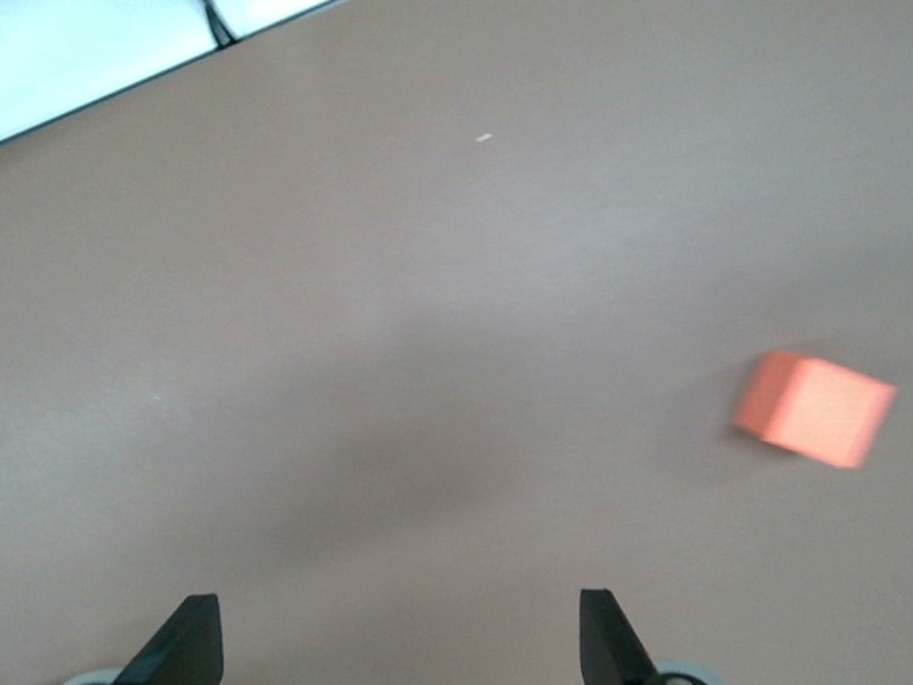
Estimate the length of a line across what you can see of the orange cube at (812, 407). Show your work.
Real size ≈ 6.4 cm
Opposite edges: (796, 451), (830, 363)
Size in pixels = √((830 - 796)² + (451 - 363)²) = 94 px
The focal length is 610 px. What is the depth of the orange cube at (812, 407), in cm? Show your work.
Distance from the camera = focal length · real size / size in pixels = 610 · 6.4 / 94 = 41.5 cm
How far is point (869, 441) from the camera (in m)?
0.47
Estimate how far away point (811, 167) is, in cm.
44.5
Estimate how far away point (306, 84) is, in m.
0.46
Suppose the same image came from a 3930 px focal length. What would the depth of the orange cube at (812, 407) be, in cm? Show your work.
Distance from the camera = focal length · real size / size in pixels = 3930 · 6.4 / 94 = 267.6 cm
